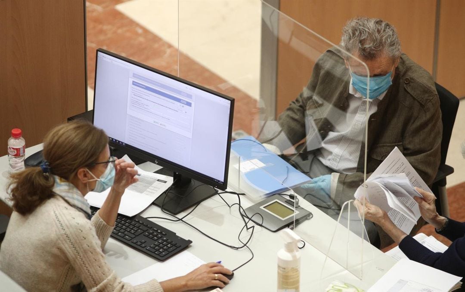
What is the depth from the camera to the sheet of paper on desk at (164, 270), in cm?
490.5
